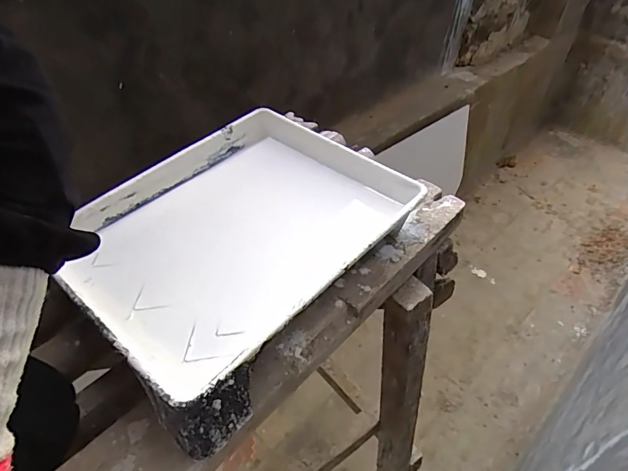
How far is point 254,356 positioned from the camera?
35.1cm

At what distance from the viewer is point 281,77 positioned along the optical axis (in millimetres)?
1195

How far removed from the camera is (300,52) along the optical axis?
1.191m

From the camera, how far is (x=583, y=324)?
63.97 inches

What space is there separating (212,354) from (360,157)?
295 mm

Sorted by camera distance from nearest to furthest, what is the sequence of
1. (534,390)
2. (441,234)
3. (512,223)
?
1. (441,234)
2. (534,390)
3. (512,223)

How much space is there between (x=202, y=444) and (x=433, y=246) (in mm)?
358

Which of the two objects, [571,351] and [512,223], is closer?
[571,351]

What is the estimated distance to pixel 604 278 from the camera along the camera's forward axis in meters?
1.815

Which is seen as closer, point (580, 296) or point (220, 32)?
point (220, 32)

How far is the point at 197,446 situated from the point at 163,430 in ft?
0.170

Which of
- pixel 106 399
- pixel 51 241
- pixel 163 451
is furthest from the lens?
pixel 106 399

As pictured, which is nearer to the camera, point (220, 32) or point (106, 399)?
point (106, 399)

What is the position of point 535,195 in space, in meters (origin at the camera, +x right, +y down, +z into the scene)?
(1.163, -0.211, 2.223)

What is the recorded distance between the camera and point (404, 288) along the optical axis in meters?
0.533

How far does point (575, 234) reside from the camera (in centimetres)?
199.8

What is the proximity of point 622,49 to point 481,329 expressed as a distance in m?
1.720

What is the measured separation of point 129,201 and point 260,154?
0.195 m

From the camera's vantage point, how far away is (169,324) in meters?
0.412

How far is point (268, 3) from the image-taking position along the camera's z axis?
41.46 inches

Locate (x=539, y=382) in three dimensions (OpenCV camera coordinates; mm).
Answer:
(794, 518, 1488)

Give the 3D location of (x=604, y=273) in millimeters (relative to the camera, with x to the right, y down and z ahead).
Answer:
(1260, 164, 1831)

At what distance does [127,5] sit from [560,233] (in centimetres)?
198.9
